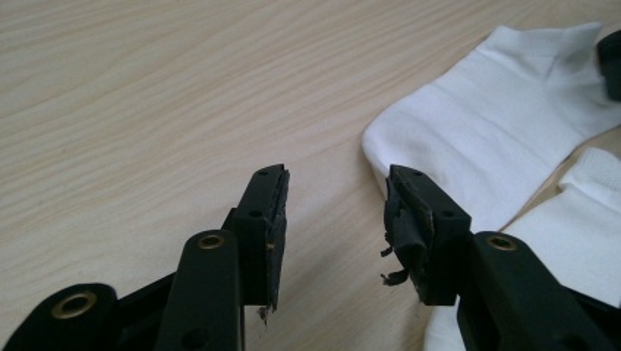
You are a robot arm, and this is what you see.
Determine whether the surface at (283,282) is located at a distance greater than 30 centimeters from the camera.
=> nope
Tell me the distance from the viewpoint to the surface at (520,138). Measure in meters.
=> 0.177
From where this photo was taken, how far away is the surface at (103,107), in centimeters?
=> 16.5
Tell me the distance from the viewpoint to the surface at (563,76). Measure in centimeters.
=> 20.5
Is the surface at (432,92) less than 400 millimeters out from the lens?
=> yep
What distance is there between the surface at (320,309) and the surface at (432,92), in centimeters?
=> 13.8
